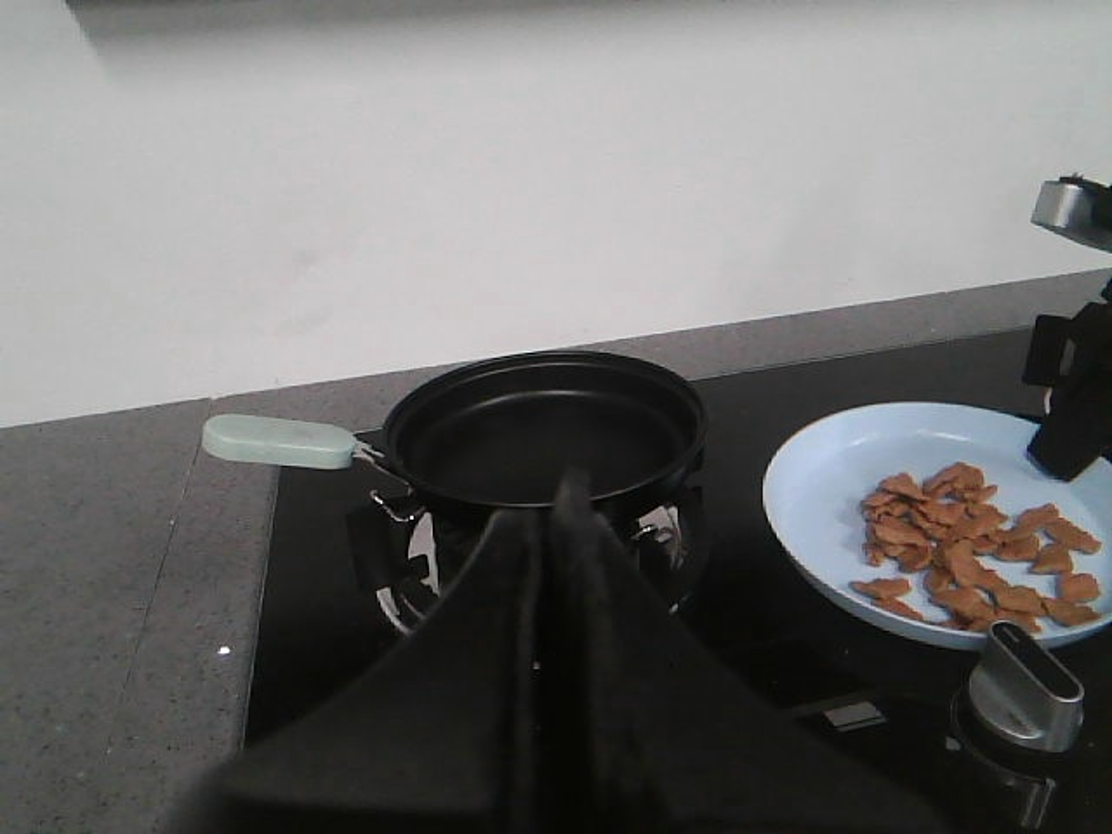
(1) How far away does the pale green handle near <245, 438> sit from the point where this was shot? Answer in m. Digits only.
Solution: 0.370
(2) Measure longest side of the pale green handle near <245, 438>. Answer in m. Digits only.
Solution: 0.063
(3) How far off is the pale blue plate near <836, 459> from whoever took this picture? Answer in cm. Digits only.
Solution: 52.2
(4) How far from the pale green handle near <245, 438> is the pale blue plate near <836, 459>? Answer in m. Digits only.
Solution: 0.342
